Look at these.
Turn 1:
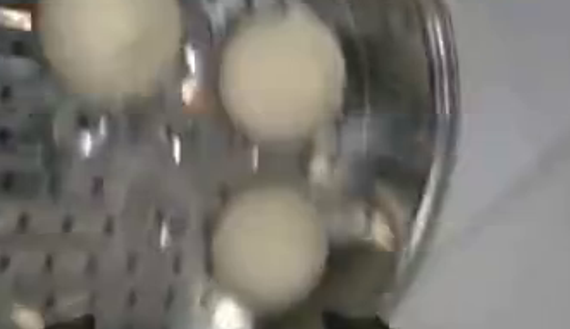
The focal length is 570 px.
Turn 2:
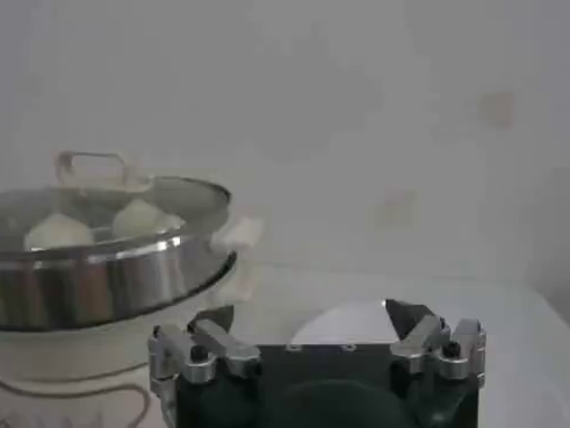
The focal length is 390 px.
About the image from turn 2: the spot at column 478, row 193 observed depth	71 cm.
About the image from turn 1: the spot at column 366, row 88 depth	39 cm.
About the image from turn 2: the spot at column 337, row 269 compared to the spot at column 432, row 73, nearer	The spot at column 432, row 73.
